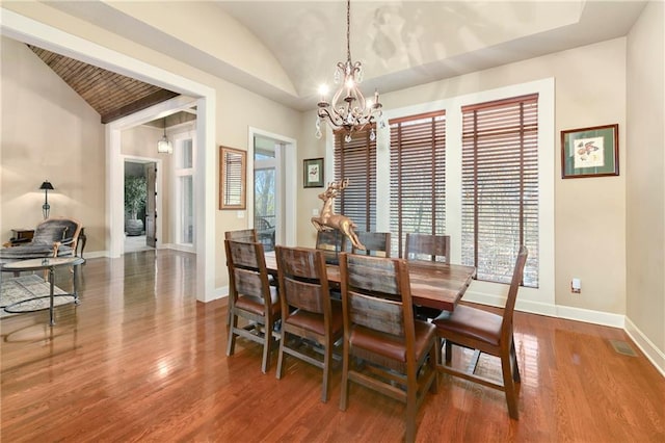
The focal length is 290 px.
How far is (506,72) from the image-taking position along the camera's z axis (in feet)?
11.4

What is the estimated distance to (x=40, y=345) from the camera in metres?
2.52

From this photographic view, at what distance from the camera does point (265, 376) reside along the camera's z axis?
2121mm

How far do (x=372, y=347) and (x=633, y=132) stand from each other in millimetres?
3212

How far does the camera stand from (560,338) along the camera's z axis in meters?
2.72

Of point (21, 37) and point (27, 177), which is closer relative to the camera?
point (21, 37)

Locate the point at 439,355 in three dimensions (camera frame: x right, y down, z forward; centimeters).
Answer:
(82, 103, 223)

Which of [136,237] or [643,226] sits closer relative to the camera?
[643,226]

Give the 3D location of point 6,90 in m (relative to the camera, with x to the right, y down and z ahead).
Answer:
(-6.06, -2.43, 5.37)

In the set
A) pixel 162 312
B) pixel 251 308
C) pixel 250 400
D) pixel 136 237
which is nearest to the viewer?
pixel 250 400

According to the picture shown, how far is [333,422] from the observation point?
5.48 ft

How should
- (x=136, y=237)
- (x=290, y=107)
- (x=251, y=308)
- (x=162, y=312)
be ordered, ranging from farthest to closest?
(x=136, y=237) > (x=290, y=107) > (x=162, y=312) > (x=251, y=308)

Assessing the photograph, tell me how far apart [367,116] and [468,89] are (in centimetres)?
180

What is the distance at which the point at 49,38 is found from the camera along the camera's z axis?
2.50 m

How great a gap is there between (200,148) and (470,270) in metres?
3.49

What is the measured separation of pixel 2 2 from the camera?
229cm

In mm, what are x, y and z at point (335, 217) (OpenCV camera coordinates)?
(24, -34, 2676)

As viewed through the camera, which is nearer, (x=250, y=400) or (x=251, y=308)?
(x=250, y=400)

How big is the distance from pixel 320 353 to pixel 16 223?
6.87 metres

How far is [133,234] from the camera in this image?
1011 cm

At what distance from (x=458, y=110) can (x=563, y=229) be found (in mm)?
1860

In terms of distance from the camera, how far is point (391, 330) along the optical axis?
5.12 feet

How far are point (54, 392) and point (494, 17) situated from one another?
4826 millimetres
